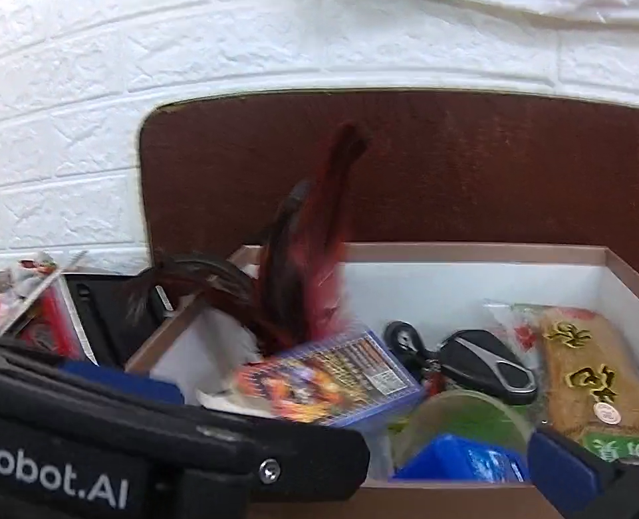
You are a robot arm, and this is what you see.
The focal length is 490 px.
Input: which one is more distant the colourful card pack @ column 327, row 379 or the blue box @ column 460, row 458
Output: the colourful card pack
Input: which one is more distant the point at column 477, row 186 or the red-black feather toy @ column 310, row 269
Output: the point at column 477, row 186
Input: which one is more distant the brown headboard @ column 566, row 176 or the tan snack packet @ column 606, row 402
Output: the brown headboard
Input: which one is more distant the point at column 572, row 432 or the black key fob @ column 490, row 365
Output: the black key fob @ column 490, row 365
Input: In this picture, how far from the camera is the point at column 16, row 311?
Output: approx. 35.7 cm
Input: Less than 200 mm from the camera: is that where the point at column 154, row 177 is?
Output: no
